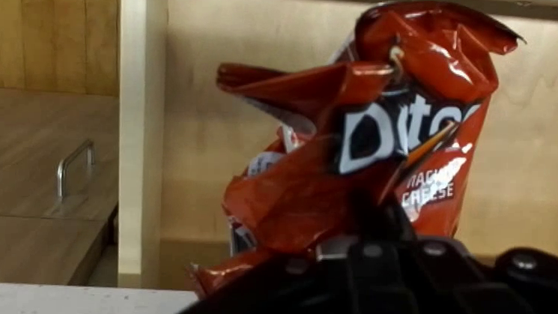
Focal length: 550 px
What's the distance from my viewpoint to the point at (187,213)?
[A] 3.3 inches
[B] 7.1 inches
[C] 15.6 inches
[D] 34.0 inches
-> [C]
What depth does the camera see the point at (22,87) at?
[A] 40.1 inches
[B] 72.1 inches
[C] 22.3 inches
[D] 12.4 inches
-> [A]
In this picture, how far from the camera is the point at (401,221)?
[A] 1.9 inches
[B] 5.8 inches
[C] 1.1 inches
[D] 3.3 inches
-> [B]
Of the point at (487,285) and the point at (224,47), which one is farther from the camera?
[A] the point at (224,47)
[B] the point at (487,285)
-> [A]
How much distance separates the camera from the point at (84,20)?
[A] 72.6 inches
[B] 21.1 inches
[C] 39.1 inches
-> [C]
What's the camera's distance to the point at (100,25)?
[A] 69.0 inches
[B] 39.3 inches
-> [B]
